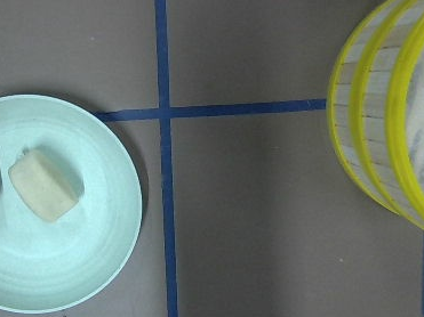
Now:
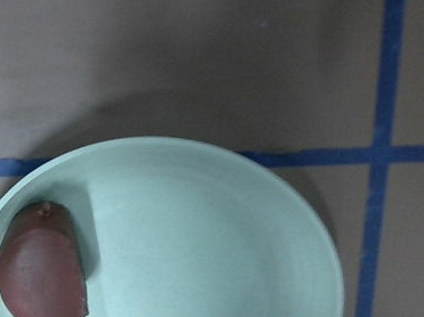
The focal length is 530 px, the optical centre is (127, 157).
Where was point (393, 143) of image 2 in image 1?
[170, 105]
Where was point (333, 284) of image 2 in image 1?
[139, 186]
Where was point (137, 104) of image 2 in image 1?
[25, 84]
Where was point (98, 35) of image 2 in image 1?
[3, 46]
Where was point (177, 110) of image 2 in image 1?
[48, 87]
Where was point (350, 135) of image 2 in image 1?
[147, 101]
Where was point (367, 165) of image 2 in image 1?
[157, 120]
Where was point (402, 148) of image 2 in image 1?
[176, 109]
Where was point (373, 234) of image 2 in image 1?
[169, 164]
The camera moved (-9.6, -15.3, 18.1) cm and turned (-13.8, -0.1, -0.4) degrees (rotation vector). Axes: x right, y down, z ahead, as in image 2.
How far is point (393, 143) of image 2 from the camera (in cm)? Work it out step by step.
In image 1: (170, 105)
Lens distortion: small
With the camera's turn undone = (170, 105) rotated by (13.8, 0.1, 0.4) degrees = (174, -29)
Disparity in x = 174 - 393 = -219 px
Pixels from centre = 174 - 127 = 47 px
Depth = (focal length × move right - pixels from centre × move ahead) / disparity = (530 × (-9.6) - 47 × 18.1) / (-219) = (-5088 - 850.7) / (-219) = -5938.7 / (-219) = 27.1 cm
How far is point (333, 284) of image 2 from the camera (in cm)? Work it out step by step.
In image 1: (139, 186)
Lens distortion: small
With the camera's turn undone = (139, 186) rotated by (13.8, 0.1, 0.4) degrees = (140, 57)
Disparity in y = 57 - 284 = -227 px
Pixels from centre = 57 - 157 = -100 px
Depth = (focal length × move down - pixels from centre × move ahead) / disparity = (530 × (-15.3) - (-100) × 18.1) / (-227) = (-8109 - (-1810)) / (-227) = -6299 / (-227) = 27.7 cm
